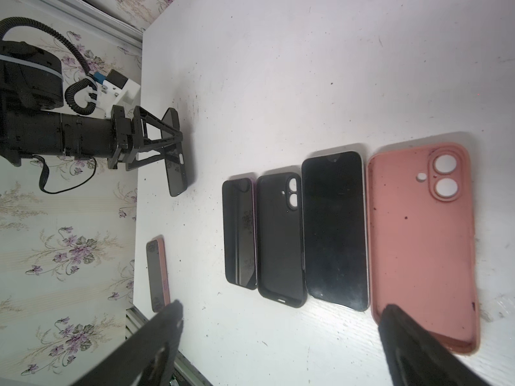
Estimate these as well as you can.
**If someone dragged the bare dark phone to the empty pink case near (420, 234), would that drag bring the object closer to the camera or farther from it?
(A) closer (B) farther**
A

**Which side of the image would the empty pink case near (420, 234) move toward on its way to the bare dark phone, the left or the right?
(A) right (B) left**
B

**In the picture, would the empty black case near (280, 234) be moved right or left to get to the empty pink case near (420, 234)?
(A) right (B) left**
A

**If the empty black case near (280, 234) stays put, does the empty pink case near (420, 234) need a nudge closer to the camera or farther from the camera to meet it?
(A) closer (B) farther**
B

